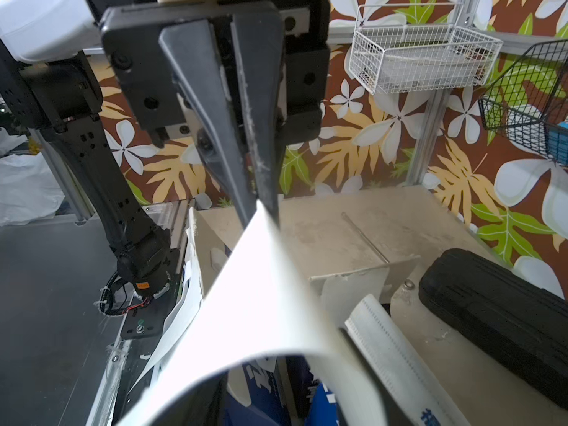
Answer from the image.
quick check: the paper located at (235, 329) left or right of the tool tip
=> left
